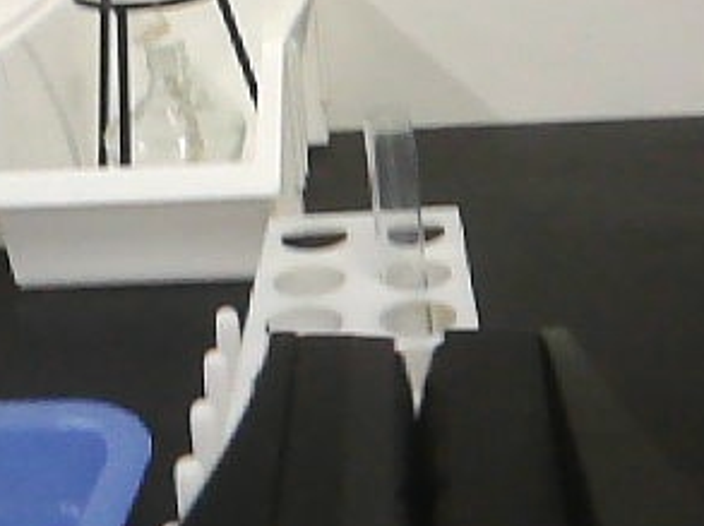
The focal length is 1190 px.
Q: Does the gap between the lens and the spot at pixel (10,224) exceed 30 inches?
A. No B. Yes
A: A.
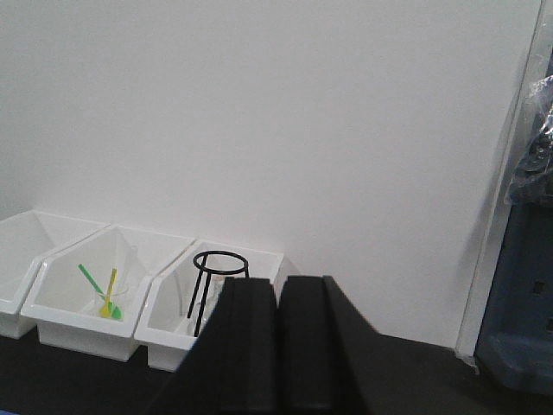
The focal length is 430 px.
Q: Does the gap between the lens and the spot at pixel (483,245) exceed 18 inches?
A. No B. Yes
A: B.
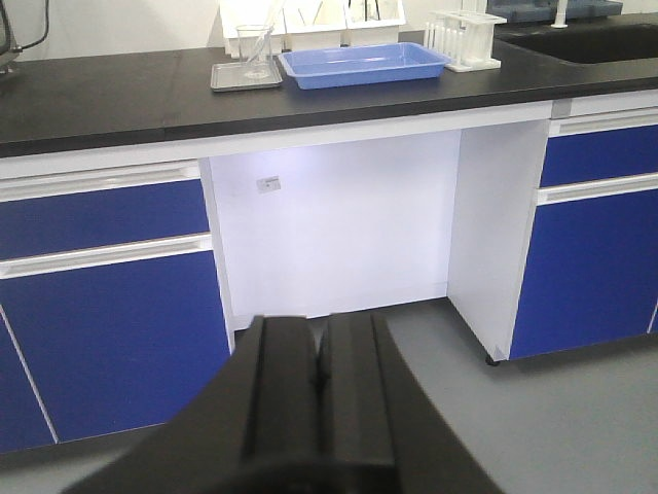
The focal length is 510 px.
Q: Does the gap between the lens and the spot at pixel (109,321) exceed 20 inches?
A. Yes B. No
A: A.
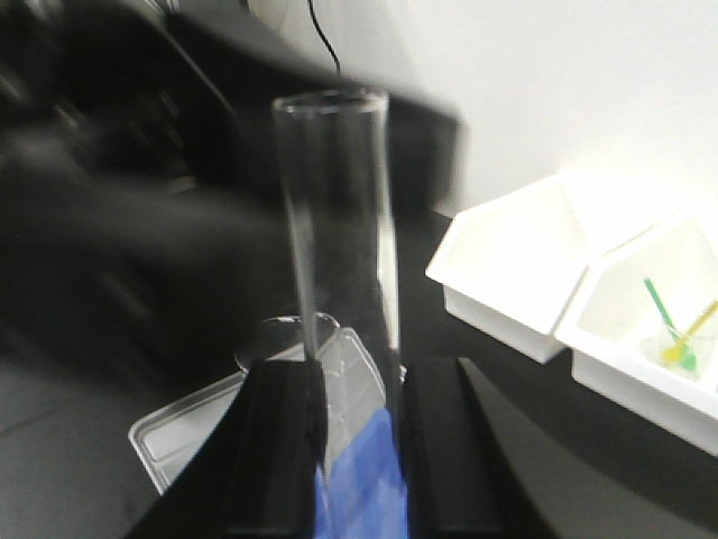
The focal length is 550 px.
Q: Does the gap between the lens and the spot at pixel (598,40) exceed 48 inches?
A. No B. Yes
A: A.
